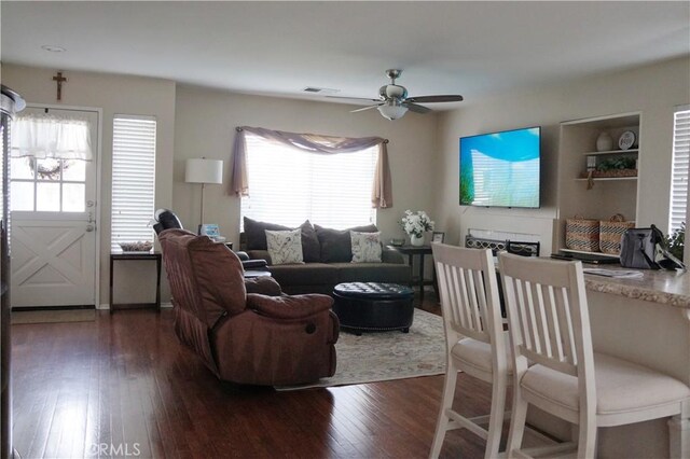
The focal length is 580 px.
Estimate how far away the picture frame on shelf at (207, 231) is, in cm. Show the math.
Endpoints: (197, 230), (220, 233)
Physical size ≈ 26.1 cm
Size in the image = √((220 - 197)² + (233 - 230)²) = 23 px
Distance from the camera = focal length · physical size / size in the image = 580 · 26.1 / 23 = 658.2 cm
